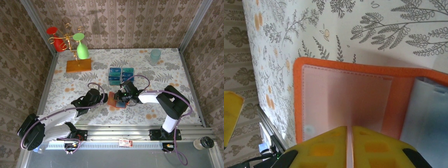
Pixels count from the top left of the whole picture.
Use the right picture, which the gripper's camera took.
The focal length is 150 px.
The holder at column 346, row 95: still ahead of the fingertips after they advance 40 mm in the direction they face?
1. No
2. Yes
1

